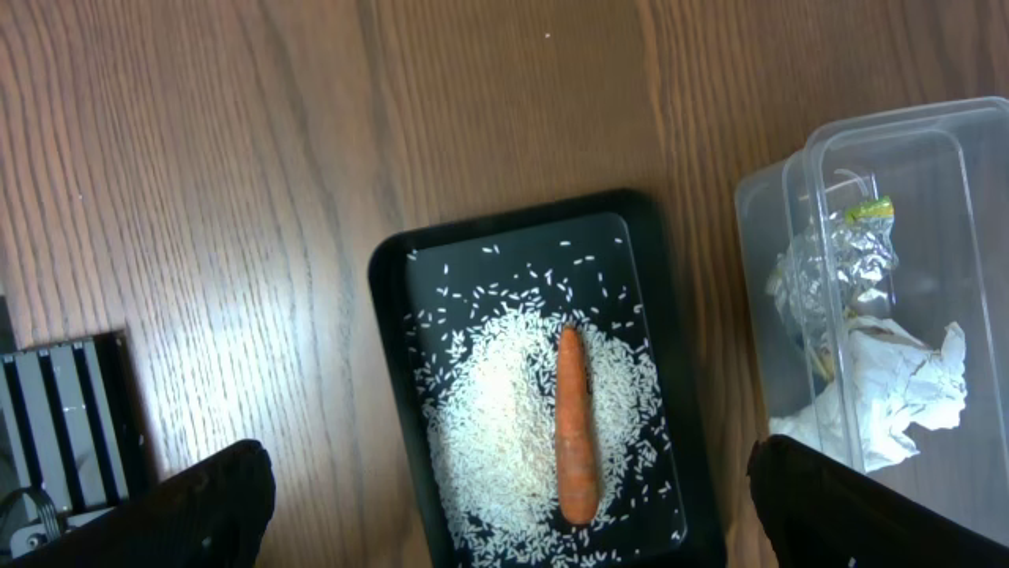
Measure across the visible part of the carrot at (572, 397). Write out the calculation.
Physical size ≈ 13.8 cm
Edges: (568, 325), (580, 525)
Apparent size = √((580 − 568)² + (525 − 325)²) = 200 px
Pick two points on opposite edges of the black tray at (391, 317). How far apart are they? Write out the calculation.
Physical size ≈ 20.5 cm
Edges: (403, 431), (690, 374)
Apparent size = √((690 − 403)² + (431 − 374)²) = 293 px
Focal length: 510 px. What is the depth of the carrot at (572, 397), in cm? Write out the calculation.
Depth = focal length × physical size ÷ apparent size = 510 × 13.8 ÷ 200 = 35.2 cm
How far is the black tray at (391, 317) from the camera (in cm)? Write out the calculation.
Depth = focal length × physical size ÷ apparent size = 510 × 20.5 ÷ 293 = 35.7 cm
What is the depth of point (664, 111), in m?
0.368
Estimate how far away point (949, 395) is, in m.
0.336
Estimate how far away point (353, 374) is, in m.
0.351
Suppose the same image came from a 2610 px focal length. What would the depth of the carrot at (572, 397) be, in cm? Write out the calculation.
Depth = focal length × physical size ÷ apparent size = 2610 × 13.8 ÷ 200 = 180.1 cm
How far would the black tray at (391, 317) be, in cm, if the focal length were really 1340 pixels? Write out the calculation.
Depth = focal length × physical size ÷ apparent size = 1340 × 20.5 ÷ 293 = 93.8 cm
